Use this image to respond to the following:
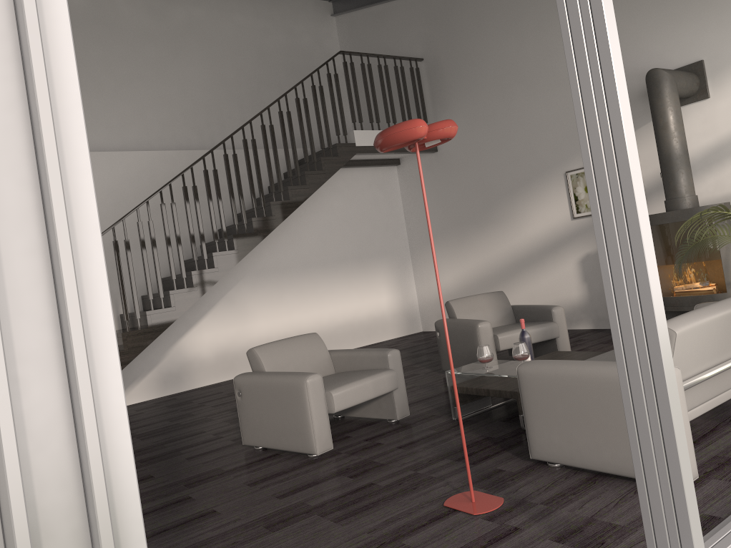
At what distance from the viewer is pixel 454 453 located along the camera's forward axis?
12.4 feet

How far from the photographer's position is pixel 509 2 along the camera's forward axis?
26.1ft

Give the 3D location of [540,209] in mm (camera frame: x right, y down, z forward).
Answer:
(2221, -814, 8026)

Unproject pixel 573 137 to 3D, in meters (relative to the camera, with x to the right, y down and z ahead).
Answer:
(2.48, -1.63, 7.50)

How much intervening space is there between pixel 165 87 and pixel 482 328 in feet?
20.1

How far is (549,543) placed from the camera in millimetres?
2505

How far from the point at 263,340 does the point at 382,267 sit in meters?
2.29

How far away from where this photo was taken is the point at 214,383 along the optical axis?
808 centimetres

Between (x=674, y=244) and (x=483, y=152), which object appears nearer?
(x=674, y=244)

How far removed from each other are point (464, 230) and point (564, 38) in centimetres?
723

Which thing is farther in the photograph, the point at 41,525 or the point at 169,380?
the point at 169,380

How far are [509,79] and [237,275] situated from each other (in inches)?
173

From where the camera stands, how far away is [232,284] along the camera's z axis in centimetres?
833

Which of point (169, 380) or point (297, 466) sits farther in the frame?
point (169, 380)

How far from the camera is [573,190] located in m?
7.59

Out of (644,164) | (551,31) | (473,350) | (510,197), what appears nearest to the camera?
(473,350)

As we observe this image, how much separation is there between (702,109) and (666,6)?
1.15m

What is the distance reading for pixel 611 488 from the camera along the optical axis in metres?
2.93

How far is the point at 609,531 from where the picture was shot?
8.29 feet

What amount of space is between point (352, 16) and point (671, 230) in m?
6.75

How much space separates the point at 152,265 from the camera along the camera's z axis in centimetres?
773

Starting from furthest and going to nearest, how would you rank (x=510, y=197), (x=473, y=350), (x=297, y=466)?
(x=510, y=197), (x=473, y=350), (x=297, y=466)

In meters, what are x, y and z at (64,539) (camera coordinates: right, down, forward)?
(-0.42, 0.37, 0.90)
